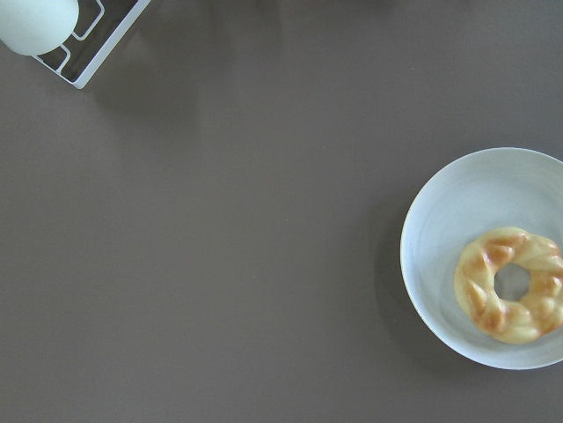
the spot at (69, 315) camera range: 407 mm
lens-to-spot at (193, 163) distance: 419 mm
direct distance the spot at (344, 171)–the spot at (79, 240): 277 mm
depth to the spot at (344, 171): 409 mm
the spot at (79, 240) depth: 416 mm
